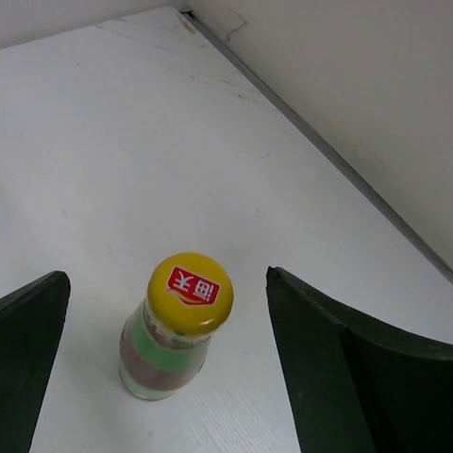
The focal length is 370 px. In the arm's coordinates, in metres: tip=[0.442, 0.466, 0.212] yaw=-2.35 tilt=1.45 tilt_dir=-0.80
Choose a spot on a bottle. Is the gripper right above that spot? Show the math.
Bottle: pixel (164, 340)
Where the gripper would land: (167, 277)
Offset right in the image ~ 0.001 m
Offset up in the image ~ -0.021 m
Image right, in the arm's axes = (cos(yaw), sin(yaw)) = (cos(-2.35), sin(-2.35)) = (-0.703, -0.711)
Image up, in the arm's axes = (-sin(yaw), cos(yaw)) = (0.711, -0.703)
Move = offset right * image right + offset up * image up = 0.001 * (-0.703, -0.711) + (-0.021) * (0.711, -0.703) = (-0.016, 0.014) m
Goal = tip + move = (0.442, 0.466) + (-0.016, 0.014) = (0.426, 0.480) m
Length of the move = sqrt((-0.016)**2 + 0.014**2) = 0.021 m
Lined up (within 0.02 m)? 0.021 >= 0.02, so no
